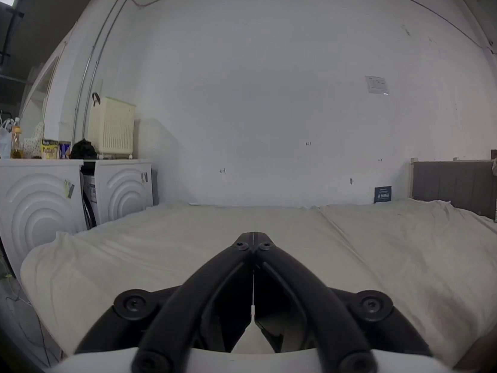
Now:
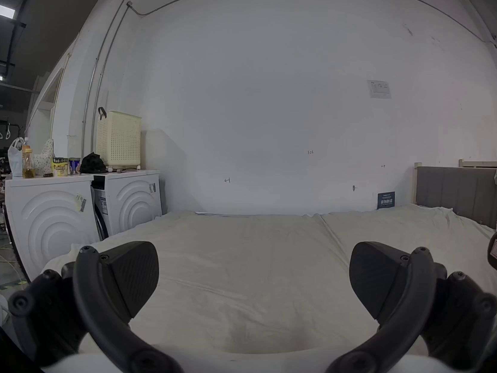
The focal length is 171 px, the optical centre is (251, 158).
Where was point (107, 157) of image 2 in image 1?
[99, 145]
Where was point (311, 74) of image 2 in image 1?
[310, 67]
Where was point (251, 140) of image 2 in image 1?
[248, 130]
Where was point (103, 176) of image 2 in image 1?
[93, 162]
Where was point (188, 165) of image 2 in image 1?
[182, 155]
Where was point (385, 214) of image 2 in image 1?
[383, 207]
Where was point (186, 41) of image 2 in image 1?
[185, 31]
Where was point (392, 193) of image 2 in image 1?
[389, 188]
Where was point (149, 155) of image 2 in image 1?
[142, 144]
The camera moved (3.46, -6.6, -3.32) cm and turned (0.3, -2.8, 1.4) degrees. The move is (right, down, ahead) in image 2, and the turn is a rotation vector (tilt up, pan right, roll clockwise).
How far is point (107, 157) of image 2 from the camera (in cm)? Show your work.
Match in image 1: (99, 145)
Lens distortion: too large to triangulate
Estimated depth ≈ 103.2 cm
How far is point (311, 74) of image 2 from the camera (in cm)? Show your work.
Match in image 1: (310, 67)
Lens distortion: too large to triangulate
Estimated depth ≈ 121.9 cm
